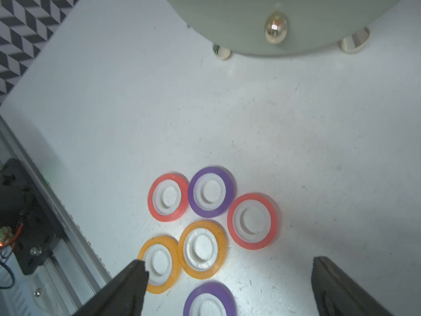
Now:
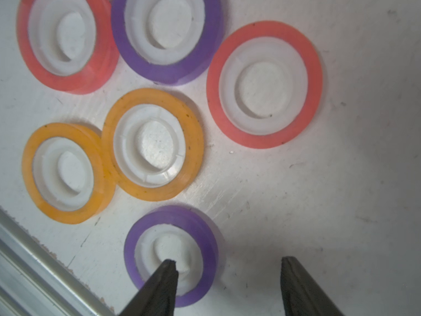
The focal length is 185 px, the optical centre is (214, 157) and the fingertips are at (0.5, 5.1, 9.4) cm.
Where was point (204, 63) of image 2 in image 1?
[226, 208]
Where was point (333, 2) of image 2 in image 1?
[279, 183]
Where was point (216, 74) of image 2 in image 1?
[231, 214]
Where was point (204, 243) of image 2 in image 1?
[227, 307]
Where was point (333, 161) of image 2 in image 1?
[291, 256]
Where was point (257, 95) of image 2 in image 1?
[250, 222]
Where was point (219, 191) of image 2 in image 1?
[234, 273]
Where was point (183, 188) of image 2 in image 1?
[216, 271]
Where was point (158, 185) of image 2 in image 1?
[204, 269]
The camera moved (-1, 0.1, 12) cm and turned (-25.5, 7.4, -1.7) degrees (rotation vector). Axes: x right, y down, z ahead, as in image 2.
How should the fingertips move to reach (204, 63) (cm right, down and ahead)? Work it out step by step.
Match in image 1: (226, 208)
Lens distortion: small, but non-square pixels can throw off triangulation
Depth ≈ 8.9 cm
Right of the camera ≈ -0.5 cm
Down from the camera ≈ -4.3 cm
From the fingertips = (right, down, depth) - fingertips = (-0.5, -4.3, 8.9) - (0.5, 5.1, 9.4) = (-1.0, -9.4, -0.5) cm
Would the fingertips close on that exact spot? no
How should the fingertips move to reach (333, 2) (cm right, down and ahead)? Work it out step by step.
Match in image 1: (279, 183)
Lens distortion: small, but non-square pixels can throw off triangulation
Depth ≈ 8.2 cm
Right of the camera ≈ 5.3 cm
Down from the camera ≈ -6.5 cm
From the fingertips = (right, down, depth) - fingertips = (5.3, -6.5, 8.2) - (0.5, 5.1, 9.4) = (4.8, -11.6, -1.2) cm
Would the fingertips close on that exact spot? no
